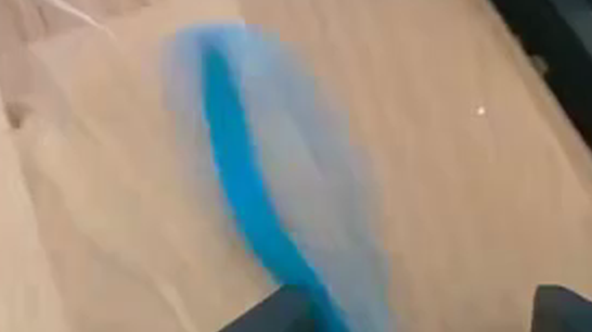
**does the camera sit more than 20 centimeters from the surface at (261, 257)**
no

**does the camera sit more than 8 centimeters from the surface at (48, 183)**
yes

**does the camera sit more than 8 centimeters from the surface at (120, 131)**
yes

**does the camera sit more than 5 centimeters from the surface at (393, 148)**
yes

**does the camera sit more than 28 centimeters from the surface at (278, 126)**
no

**does the camera sit more than 30 centimeters from the surface at (469, 14)**
no

**Is the surface at (27, 53) less than 30 centimeters from the camera?**
yes

**Using depth, how far is the surface at (393, 148) from the surface at (278, 126), in cm?**
2.1

